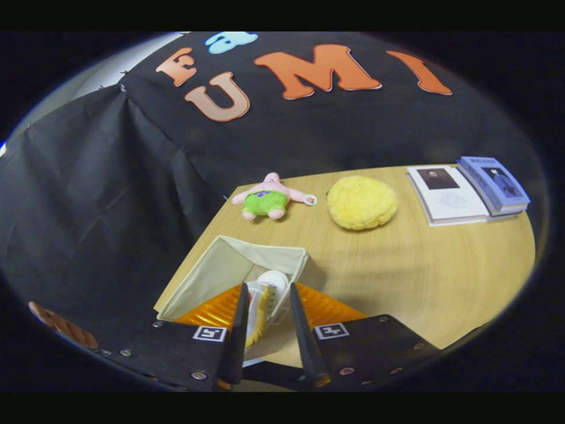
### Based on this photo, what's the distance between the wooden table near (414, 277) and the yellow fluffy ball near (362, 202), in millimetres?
They're about 206 millimetres apart.

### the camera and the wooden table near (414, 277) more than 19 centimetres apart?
Yes.

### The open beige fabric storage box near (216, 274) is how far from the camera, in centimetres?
Roughly 36.6 centimetres.

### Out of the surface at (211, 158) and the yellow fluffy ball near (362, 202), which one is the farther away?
the surface at (211, 158)

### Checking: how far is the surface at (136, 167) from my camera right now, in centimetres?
It's roughly 72.3 centimetres from the lens.

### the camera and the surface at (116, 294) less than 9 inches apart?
No.

